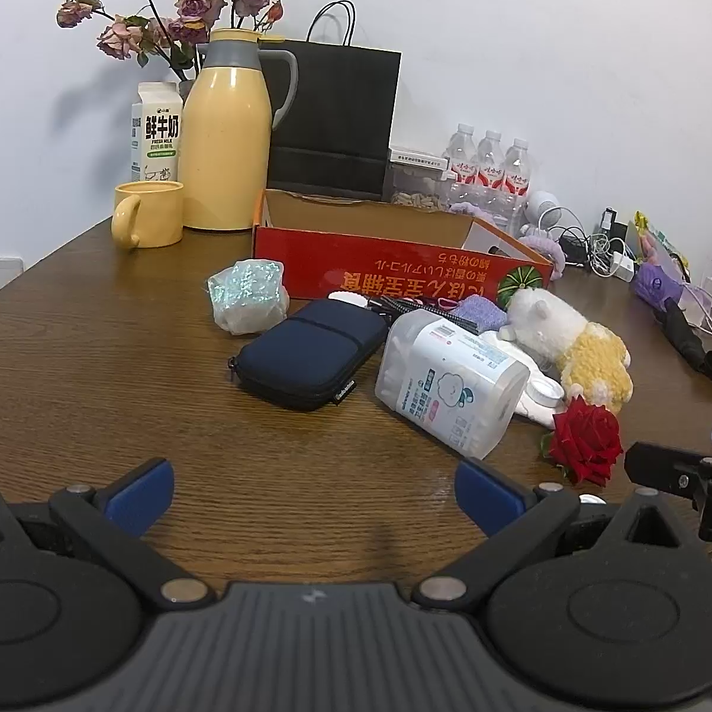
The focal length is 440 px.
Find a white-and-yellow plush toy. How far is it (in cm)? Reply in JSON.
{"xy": [569, 347], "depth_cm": 31.8}
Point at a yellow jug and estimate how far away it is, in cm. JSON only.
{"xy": [226, 141], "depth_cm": 56.8}
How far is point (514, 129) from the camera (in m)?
0.776
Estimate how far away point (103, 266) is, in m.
0.471
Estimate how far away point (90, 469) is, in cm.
21.2
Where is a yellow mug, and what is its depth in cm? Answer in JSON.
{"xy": [146, 214], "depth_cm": 51.3}
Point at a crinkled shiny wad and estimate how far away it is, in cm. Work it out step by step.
Position in the image: (248, 297)
Edge pixels: (211, 303), (286, 290)
Span in the image = sqrt((286 - 211)**2 + (303 - 290)**2) = 76 px
Real span ~ 5.9 cm
Distance from the camera = focal length * real span / span in the image = 440 * 5.9 / 76 = 34.2 cm
